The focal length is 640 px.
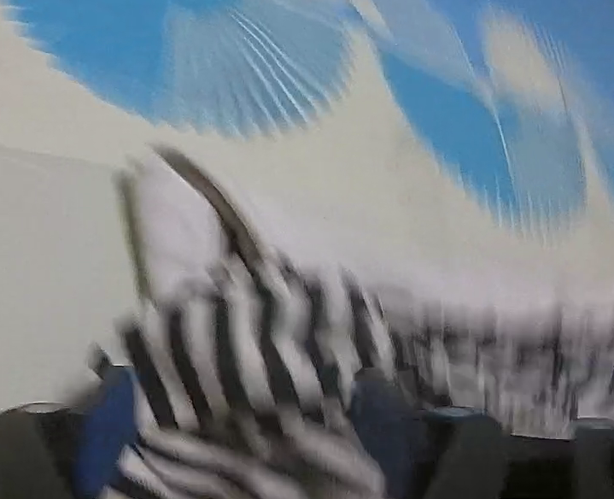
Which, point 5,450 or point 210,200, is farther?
point 210,200

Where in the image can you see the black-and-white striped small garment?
[270,366]

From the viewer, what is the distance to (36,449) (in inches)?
3.25

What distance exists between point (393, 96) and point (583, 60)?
392mm

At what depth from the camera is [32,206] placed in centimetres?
24.3

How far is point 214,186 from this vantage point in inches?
11.83

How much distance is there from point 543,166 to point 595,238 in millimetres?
76

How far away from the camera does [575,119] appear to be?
1.906ft

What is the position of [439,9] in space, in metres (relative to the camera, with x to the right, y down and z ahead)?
(0.121, -0.212, 0.527)

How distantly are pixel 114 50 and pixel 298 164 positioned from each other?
0.116 m

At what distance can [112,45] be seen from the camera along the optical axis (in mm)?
306

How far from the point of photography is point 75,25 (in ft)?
0.979

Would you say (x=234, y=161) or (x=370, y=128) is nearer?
(x=234, y=161)

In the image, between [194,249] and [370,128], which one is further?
[370,128]

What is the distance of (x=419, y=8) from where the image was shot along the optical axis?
508mm

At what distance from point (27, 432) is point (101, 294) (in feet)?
0.535

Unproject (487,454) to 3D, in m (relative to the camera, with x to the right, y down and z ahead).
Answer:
(0.027, 0.031, 0.088)

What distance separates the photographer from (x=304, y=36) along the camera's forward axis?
398 mm
